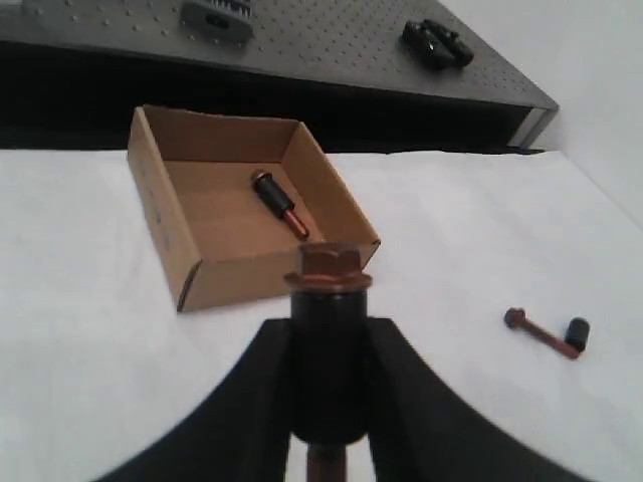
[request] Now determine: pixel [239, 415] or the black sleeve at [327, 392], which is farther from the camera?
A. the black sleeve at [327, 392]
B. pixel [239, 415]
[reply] A
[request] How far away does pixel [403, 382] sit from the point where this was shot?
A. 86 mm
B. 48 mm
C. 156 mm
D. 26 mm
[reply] A
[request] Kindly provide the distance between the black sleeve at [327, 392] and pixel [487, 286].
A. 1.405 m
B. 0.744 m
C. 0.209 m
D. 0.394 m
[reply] D
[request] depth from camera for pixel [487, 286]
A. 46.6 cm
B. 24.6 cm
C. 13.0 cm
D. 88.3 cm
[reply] A
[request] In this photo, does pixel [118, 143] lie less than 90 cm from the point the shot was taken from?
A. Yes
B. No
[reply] A
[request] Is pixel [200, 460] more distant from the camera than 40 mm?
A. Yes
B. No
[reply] A
